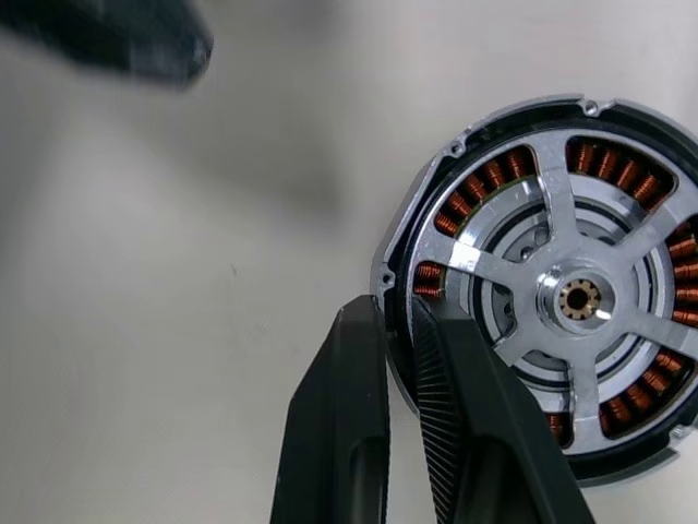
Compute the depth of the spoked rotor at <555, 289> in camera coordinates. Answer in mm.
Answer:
97
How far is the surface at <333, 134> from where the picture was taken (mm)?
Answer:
129
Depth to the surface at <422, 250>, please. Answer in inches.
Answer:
4.1
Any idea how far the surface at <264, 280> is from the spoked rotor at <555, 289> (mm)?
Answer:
77
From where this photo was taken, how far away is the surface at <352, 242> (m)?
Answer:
0.129
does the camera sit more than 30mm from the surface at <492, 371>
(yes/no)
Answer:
yes
